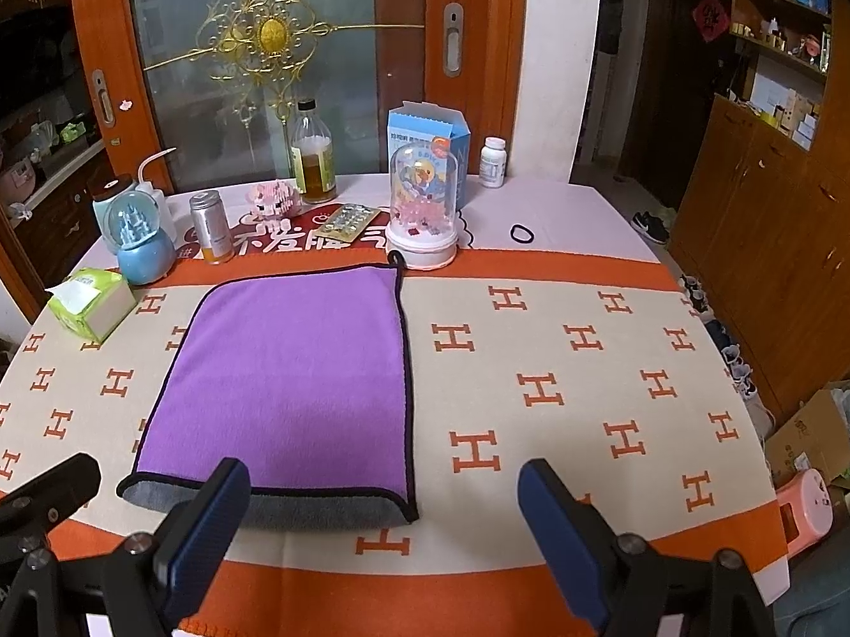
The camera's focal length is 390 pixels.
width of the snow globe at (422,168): 8.7 centimeters.
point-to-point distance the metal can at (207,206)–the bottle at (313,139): 23.0 centimeters.
